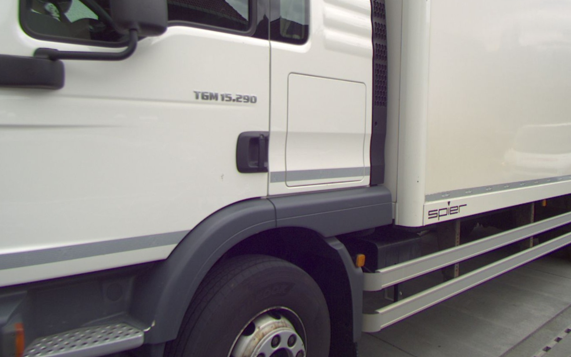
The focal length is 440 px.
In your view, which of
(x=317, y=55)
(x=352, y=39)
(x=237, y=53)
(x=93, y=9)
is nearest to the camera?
(x=93, y=9)

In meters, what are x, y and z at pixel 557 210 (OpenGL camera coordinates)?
(3.43, -0.38, -5.56)

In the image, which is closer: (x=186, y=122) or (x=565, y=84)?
(x=186, y=122)

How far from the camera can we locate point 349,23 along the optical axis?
2.38 m

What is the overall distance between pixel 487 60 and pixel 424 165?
1040mm

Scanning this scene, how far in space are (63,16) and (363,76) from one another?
1.61m

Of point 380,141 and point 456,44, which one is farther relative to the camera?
point 456,44

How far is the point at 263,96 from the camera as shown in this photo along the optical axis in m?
1.90

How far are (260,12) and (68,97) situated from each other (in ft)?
3.12

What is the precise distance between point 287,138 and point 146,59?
2.75ft

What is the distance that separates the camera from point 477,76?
306 cm

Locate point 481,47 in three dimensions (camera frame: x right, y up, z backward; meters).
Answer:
(1.41, 0.90, -3.07)

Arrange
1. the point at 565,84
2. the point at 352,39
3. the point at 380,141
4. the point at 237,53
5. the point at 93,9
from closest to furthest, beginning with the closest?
the point at 93,9
the point at 237,53
the point at 352,39
the point at 380,141
the point at 565,84

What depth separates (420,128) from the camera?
2.66 m

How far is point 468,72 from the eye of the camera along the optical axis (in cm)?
298

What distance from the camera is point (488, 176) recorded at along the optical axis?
3.24m

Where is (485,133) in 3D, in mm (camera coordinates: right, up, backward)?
(1465, 319, -3184)

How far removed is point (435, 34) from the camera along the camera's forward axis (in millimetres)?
2642

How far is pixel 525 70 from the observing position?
3.58 meters

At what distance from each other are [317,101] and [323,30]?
34 centimetres

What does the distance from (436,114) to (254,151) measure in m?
1.34

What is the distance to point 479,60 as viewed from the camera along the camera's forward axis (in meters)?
3.06

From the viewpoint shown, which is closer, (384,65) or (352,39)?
(352,39)
